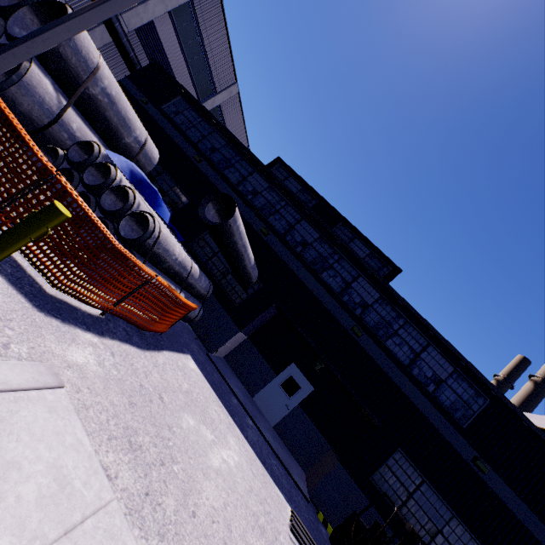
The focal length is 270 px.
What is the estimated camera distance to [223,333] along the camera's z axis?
38.2 ft

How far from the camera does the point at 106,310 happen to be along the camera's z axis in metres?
5.23

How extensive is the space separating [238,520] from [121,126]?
1269cm

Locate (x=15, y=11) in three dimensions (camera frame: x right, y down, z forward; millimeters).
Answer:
(-7648, -7775, 8117)

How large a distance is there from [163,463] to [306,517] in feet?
21.0

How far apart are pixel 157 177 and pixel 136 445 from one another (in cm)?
1433

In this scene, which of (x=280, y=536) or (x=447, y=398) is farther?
(x=447, y=398)

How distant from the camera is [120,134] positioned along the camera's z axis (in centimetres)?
1075

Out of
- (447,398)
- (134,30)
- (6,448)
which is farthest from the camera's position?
(134,30)

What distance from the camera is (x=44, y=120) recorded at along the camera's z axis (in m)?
8.05

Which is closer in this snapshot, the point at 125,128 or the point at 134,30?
the point at 125,128

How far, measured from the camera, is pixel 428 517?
9.21m

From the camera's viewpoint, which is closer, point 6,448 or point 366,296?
point 6,448

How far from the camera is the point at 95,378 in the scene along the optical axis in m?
3.84

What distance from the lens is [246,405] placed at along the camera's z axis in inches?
414

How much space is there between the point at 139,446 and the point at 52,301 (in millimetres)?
2545

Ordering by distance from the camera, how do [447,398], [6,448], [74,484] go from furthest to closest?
[447,398]
[74,484]
[6,448]

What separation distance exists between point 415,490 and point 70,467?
11.4 m

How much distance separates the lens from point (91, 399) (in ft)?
11.4

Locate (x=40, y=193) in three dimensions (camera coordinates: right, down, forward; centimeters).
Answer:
(-354, -120, 416)

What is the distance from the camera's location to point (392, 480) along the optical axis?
9625 millimetres

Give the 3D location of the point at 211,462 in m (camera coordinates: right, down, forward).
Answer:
(-1.14, 3.58, 5.12)

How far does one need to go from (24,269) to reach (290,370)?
430 inches
